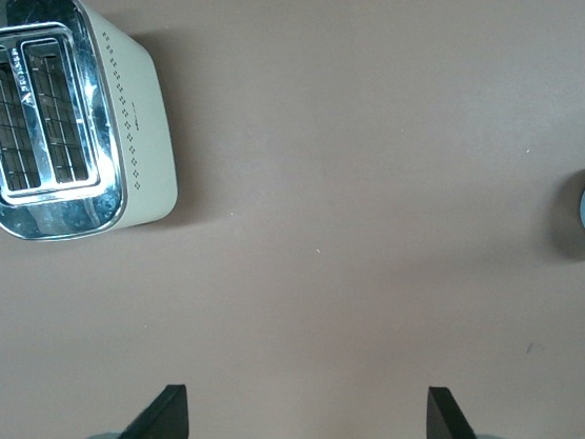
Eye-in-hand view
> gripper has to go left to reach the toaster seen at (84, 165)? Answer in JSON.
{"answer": true}
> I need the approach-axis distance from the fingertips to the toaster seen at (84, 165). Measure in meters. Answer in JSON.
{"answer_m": 0.299}
